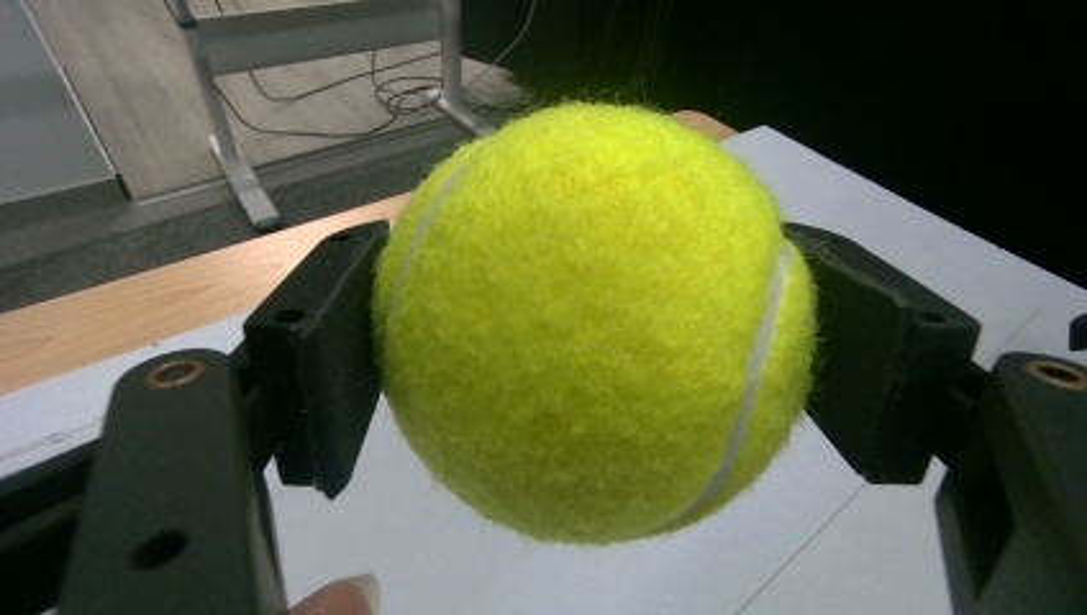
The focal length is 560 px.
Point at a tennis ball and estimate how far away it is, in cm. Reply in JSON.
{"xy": [593, 298], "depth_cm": 7.4}
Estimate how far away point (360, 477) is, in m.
0.274
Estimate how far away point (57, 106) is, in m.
1.311
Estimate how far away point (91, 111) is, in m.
1.814
